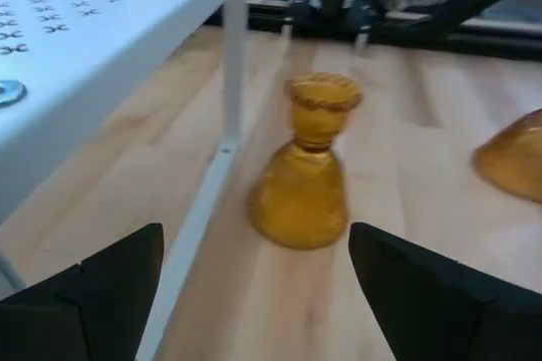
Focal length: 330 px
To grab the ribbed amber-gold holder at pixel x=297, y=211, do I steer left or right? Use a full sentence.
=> The ribbed amber-gold holder at pixel x=297, y=211 is positioned to the gripper's right.
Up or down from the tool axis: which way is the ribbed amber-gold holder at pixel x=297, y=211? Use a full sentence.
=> In gripper coordinates, the vertical direction toward the ribbed amber-gold holder at pixel x=297, y=211 is down.
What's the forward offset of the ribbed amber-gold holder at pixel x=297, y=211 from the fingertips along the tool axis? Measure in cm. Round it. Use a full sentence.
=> Along where the gripper points, the separation between its tips and the ribbed amber-gold holder at pixel x=297, y=211 is 9 centimetres.
